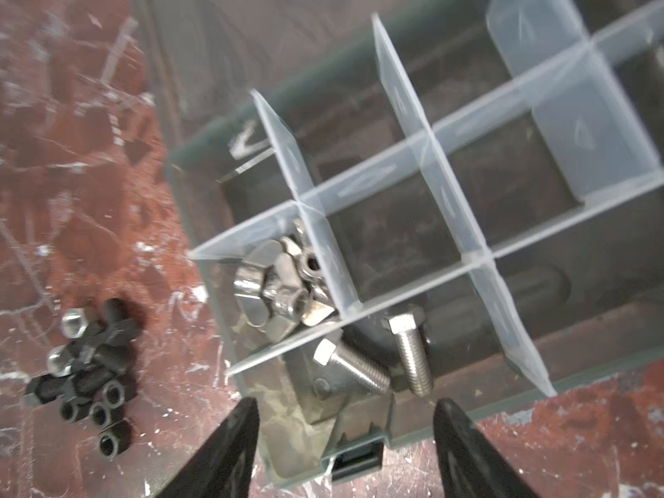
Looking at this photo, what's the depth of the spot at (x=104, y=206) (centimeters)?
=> Roughly 25.5 centimeters from the viewpoint.
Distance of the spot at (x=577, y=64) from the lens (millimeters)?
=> Around 126 millimeters.
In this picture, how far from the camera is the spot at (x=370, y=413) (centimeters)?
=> It's about 17.0 centimeters away.
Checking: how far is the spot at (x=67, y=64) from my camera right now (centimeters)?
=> The camera is 27.2 centimeters from the spot at (x=67, y=64).
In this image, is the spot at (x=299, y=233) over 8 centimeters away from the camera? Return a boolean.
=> True
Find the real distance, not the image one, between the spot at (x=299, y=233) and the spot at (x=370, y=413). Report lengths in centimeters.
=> I'd say 11.6 centimeters.
